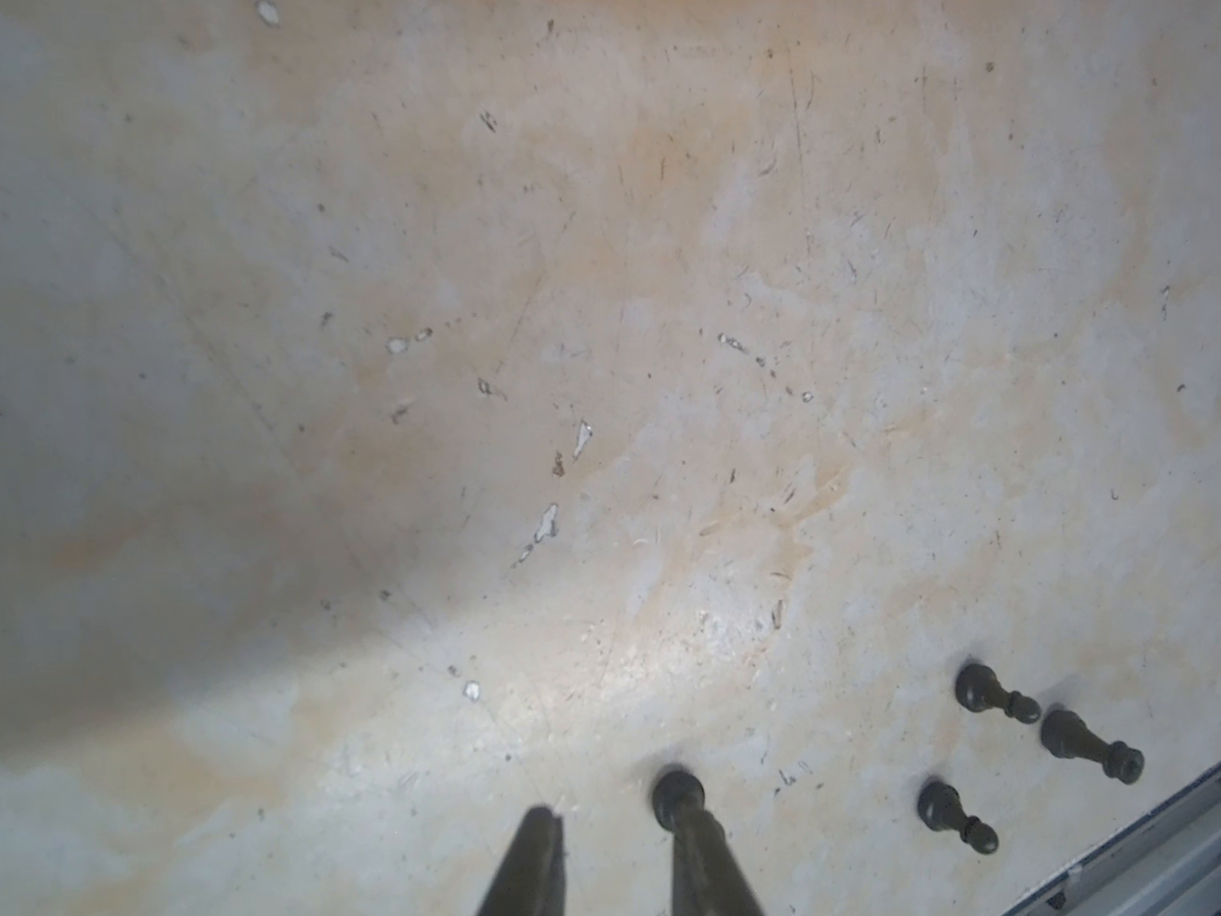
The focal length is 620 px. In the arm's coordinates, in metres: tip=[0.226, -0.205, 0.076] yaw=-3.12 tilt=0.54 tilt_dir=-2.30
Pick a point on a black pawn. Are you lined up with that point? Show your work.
Black pawn: pixel (937, 805)
Going straight down, the gripper lands at: (498, 668)
Error right in the picture ≈ 0.148 m
Error up in the picture ≈ -0.064 m
Picture right, in the arm's axes = (cos(yaw), sin(yaw)) = (cos(-3.12), sin(-3.12)) = (-1.000, -0.022)
Picture up, in the arm's axes = (-sin(yaw), cos(yaw)) = (0.022, -1.000)
Move = error right × picture right + error up × picture up = 0.148 × (-1.000, -0.022) + (-0.064) × (0.022, -1.000) = (-0.149, 0.061) m
Target = tip + move = (0.226, -0.205) + (-0.149, 0.061) = (0.077, -0.144) m
Length of the move = √((-0.149)² + 0.061²) = 0.161 m
Lined up (within 0.02 m)? 0.161 ≥ 0.02, so no
